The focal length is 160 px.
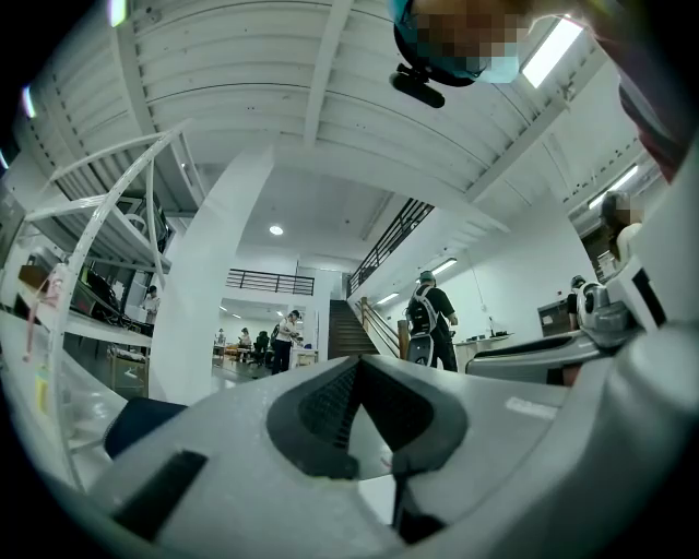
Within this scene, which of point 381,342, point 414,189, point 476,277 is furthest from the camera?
point 381,342

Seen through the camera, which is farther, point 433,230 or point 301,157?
point 433,230

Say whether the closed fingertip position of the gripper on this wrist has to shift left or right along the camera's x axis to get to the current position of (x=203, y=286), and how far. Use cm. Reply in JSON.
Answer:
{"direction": "left", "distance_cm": 74.4}

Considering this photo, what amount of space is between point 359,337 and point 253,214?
212.64 inches

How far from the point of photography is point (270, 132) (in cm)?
119.0

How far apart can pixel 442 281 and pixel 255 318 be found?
19.054 ft

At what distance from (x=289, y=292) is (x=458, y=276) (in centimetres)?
513.1

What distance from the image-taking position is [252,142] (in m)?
1.06

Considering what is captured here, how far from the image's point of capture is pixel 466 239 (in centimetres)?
275.7

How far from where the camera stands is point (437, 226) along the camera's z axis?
2.41 meters

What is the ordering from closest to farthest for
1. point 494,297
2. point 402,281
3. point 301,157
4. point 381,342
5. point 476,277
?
point 301,157
point 494,297
point 476,277
point 381,342
point 402,281

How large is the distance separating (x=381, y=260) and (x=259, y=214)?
4535 mm

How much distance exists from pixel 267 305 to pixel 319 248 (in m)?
2.94

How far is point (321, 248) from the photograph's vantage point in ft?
21.31

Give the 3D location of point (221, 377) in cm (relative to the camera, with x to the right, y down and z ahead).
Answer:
(-242.8, 184.5, 226.9)

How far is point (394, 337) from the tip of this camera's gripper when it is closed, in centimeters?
342.7

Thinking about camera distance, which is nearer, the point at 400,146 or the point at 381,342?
the point at 400,146

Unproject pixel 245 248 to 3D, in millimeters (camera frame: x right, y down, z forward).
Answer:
(-4236, -1134, 5740)

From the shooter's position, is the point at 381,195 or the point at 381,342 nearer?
the point at 381,342

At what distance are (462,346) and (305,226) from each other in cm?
600.0

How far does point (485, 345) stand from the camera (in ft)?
7.17

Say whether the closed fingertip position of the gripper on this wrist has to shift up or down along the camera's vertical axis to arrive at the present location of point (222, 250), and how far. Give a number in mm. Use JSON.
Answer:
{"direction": "up", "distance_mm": 204}

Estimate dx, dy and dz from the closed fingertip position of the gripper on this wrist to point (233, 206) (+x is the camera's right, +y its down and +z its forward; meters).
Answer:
(-0.731, -0.478, 0.710)

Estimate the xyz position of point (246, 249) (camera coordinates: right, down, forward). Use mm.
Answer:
(-4180, -1088, 5738)

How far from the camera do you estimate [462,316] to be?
294.1 cm

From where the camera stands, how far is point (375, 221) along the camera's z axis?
5.79 meters

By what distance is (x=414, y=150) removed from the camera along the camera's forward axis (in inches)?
55.18
